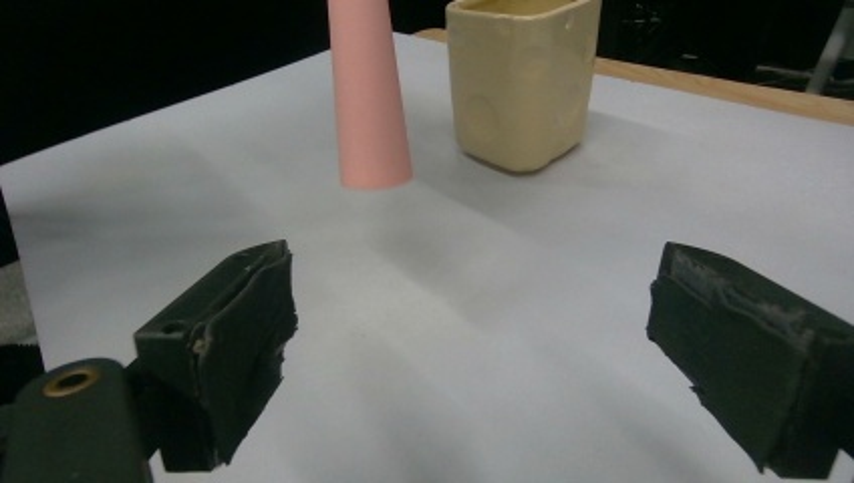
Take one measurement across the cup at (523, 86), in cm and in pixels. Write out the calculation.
True span ≈ 9.6 cm
Edges: (452, 86), (591, 86)
Apparent span = 591 - 452 = 139 px
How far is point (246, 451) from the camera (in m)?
0.186
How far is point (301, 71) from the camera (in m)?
0.559
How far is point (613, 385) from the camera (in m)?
0.190
